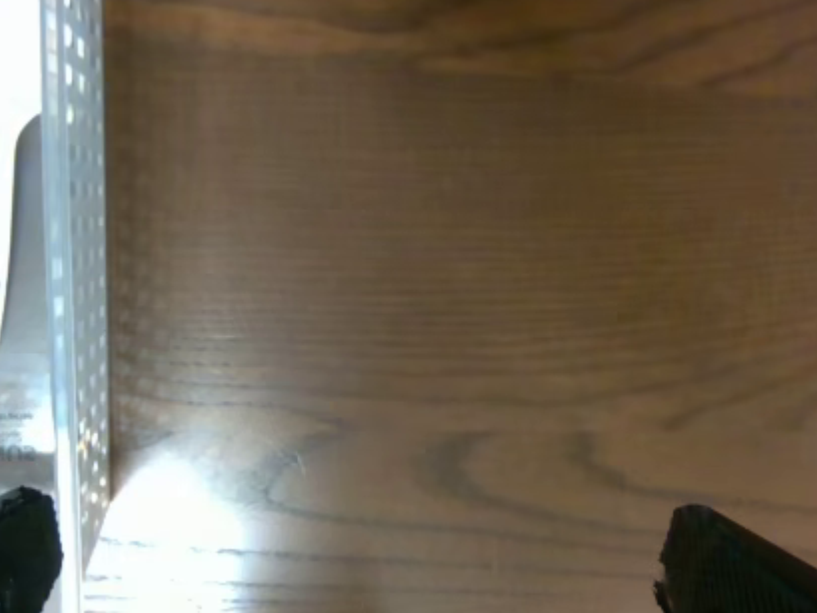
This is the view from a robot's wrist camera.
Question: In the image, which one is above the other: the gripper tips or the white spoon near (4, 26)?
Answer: The white spoon near (4, 26) appears above the gripper tips in the image.

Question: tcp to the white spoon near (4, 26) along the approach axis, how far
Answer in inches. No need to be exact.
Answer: Roughly 9 inches.

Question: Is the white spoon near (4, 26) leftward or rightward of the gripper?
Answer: That's left.

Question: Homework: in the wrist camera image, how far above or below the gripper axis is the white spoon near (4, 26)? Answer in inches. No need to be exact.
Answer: 3 inches up relative to the gripper axis.

